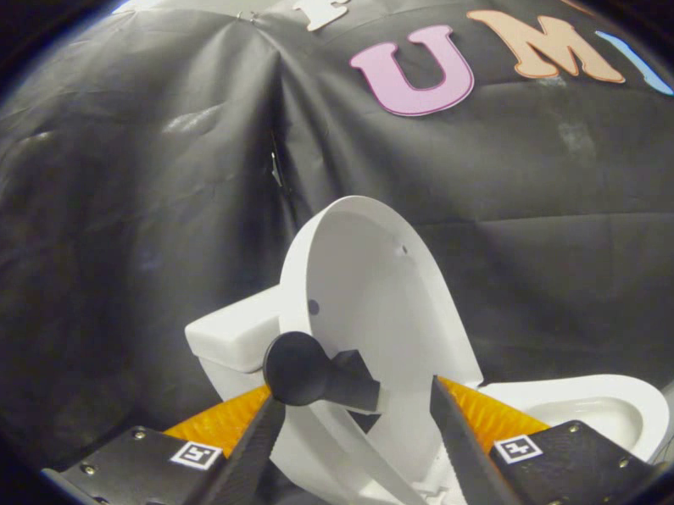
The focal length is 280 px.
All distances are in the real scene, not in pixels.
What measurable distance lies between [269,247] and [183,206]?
22.6cm

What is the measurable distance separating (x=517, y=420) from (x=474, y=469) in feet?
0.11

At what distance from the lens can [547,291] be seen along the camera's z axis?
1.589 feet

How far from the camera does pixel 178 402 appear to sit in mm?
438

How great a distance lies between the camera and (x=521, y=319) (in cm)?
53.0

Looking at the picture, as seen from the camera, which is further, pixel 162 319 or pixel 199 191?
pixel 199 191

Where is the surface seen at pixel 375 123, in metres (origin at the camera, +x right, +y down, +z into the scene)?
(0.095, -0.398, 0.664)

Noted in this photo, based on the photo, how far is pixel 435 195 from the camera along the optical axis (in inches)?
24.19

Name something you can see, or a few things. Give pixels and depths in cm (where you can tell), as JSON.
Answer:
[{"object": "cistern", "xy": [233, 333], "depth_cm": 17.6}, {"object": "black knob-shaped handle", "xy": [305, 371]}, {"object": "white toilet", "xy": [598, 401]}]

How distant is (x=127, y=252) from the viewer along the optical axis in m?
0.47

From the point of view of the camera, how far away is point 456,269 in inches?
24.25

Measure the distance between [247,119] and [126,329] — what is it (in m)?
0.63

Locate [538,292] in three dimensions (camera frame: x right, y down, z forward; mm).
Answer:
(450, 92, 498)

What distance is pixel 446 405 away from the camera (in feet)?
0.34

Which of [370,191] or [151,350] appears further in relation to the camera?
[370,191]

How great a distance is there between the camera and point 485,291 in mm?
580

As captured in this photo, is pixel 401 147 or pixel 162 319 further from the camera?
pixel 401 147

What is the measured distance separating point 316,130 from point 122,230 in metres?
0.56
